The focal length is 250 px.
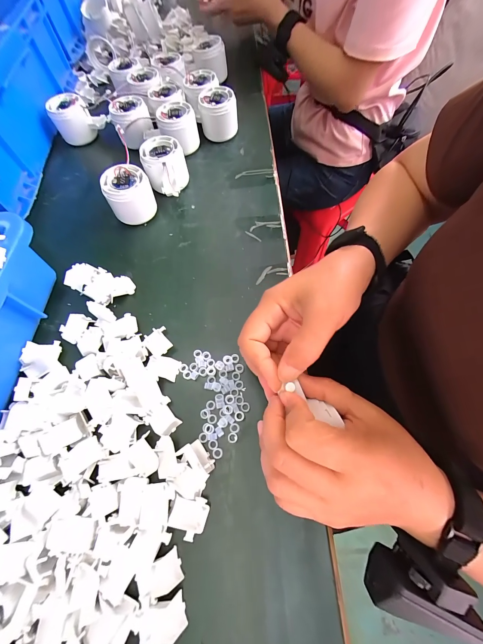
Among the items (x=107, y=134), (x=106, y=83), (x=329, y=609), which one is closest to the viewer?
(x=329, y=609)

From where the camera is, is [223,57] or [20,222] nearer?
[20,222]

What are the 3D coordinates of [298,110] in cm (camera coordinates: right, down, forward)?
(14.0, -51.5, 61.3)

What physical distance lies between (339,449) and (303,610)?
0.14 metres

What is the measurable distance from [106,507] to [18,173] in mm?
440

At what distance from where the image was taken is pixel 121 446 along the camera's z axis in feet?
0.74

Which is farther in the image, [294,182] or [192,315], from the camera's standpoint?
[294,182]

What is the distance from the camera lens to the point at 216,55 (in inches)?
17.93

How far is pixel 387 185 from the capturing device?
293 mm

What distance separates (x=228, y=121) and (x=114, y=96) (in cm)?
19.5

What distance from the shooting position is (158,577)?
7.55 inches

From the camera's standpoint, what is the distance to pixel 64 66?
0.47 m

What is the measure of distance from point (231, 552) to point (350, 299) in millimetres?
225

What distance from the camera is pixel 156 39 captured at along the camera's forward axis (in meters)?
0.53

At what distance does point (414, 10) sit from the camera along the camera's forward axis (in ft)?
1.22

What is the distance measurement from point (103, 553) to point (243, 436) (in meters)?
0.13

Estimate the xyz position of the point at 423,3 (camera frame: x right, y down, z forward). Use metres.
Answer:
(0.272, -0.477, 0.376)

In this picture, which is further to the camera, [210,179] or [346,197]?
[346,197]

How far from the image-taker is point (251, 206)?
13.88 inches

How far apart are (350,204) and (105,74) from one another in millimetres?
696

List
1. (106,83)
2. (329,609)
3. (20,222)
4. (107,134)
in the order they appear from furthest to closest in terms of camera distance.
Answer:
1. (106,83)
2. (107,134)
3. (20,222)
4. (329,609)

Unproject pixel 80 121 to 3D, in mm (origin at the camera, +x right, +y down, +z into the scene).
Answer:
(-262, -326, 408)

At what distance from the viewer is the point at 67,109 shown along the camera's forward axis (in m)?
0.39
